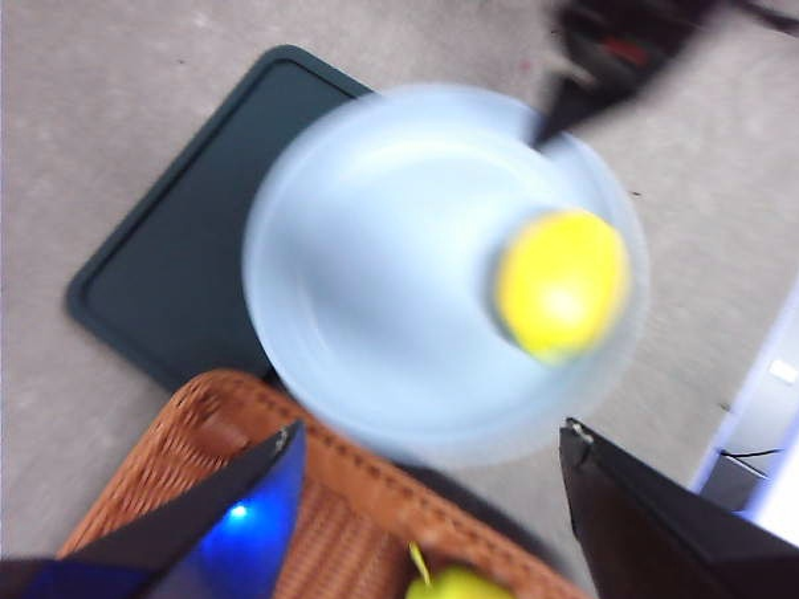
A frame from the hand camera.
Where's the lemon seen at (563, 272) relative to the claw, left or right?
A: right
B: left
A: right

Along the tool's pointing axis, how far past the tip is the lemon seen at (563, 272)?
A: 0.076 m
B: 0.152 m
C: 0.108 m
B: 0.152 m

